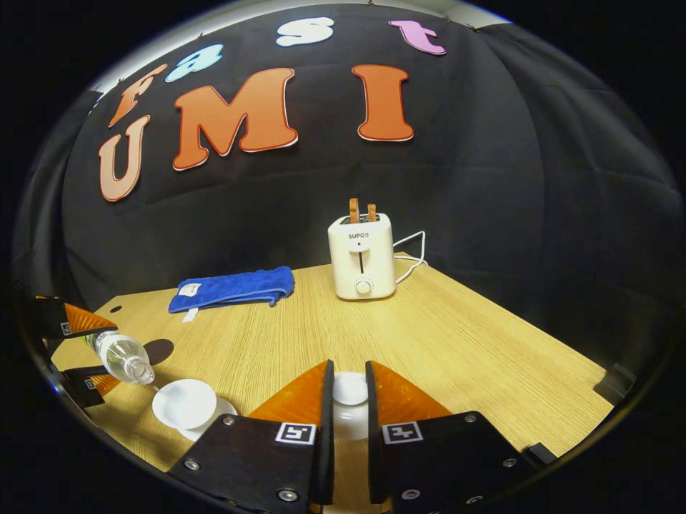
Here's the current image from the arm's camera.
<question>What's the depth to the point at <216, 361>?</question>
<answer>It's roughly 29.6cm from the lens.</answer>
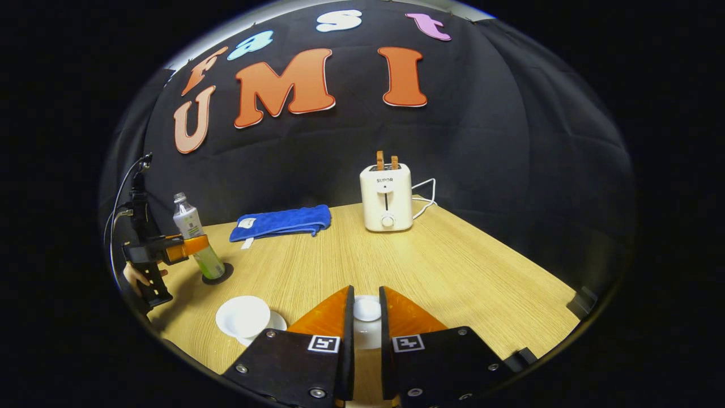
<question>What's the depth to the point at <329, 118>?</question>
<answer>It's roughly 55.8cm from the lens.</answer>
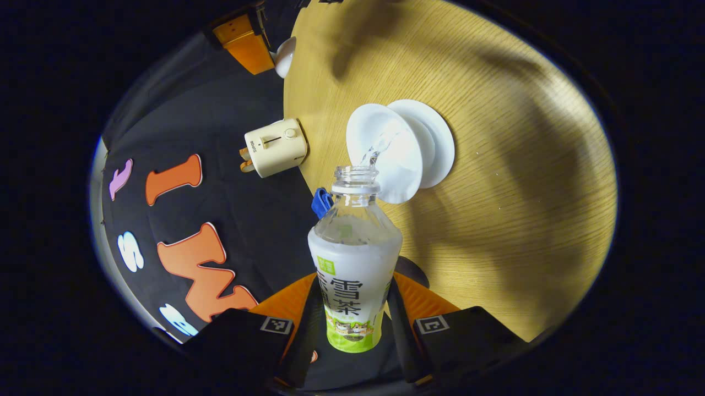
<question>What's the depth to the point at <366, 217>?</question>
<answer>It's roughly 9.4cm from the lens.</answer>
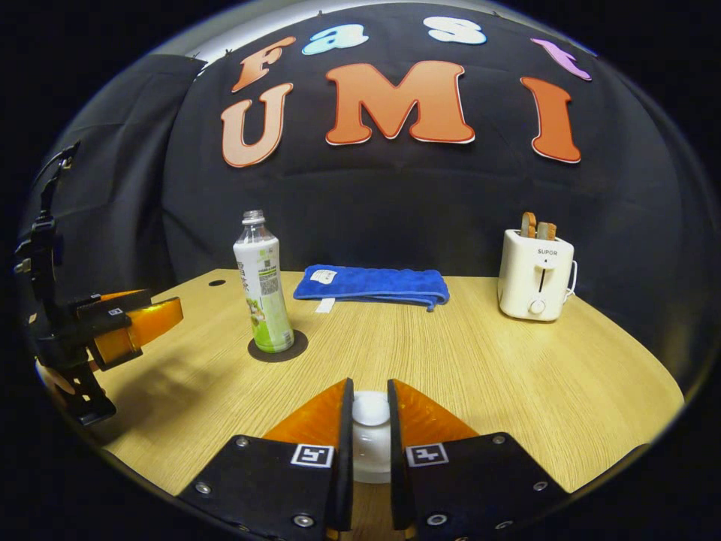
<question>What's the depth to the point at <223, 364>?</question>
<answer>It's roughly 28.8cm from the lens.</answer>
